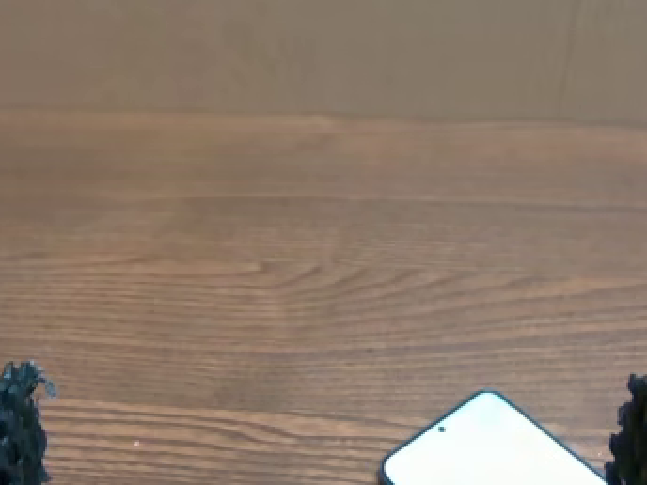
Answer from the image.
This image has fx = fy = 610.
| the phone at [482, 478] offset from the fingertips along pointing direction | 11.2 cm |
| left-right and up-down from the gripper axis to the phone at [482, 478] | right: 6.3 cm, then down: 15.0 cm |
